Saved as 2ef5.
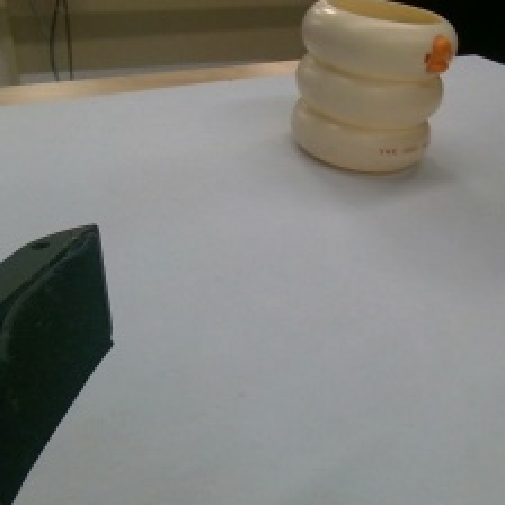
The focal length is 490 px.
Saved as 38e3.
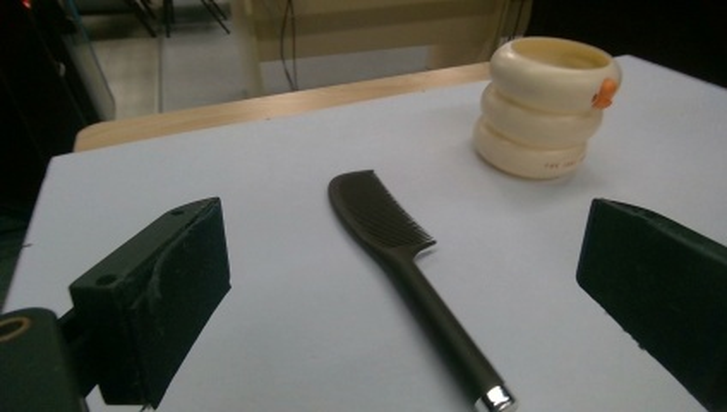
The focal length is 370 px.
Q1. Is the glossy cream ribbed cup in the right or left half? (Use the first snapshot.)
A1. right

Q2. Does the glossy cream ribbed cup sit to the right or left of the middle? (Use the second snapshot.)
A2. right

